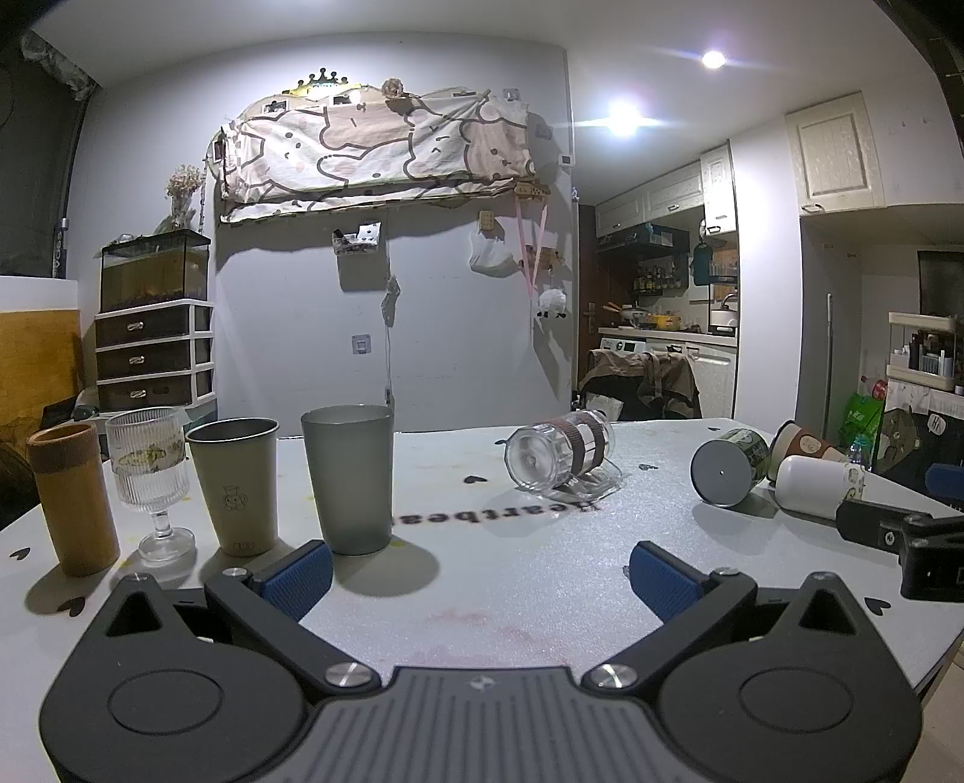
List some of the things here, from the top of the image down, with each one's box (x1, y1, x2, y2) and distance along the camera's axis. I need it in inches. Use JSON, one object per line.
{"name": "glass fish tank", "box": [101, 229, 211, 313], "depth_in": 36.3}
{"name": "white plastic bag", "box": [469, 231, 519, 278], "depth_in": 49.8}
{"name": "green plastic bag", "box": [839, 393, 884, 451], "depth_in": 57.8}
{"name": "gray frosted cup", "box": [301, 405, 393, 555], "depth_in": 12.7}
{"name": "gray frosted cup", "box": [186, 418, 278, 557], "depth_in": 12.0}
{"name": "brown paper cup", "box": [768, 420, 847, 481], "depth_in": 17.5}

